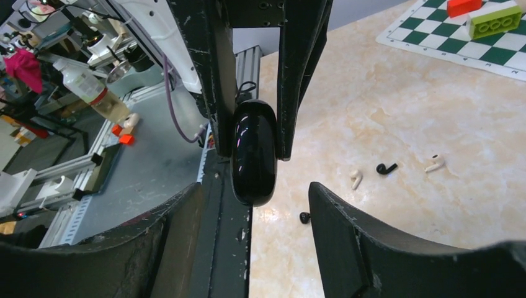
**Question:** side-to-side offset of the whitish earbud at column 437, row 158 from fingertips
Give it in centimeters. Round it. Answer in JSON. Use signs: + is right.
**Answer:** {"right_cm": 25}

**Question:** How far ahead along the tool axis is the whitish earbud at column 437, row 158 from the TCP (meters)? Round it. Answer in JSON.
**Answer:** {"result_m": 0.16}

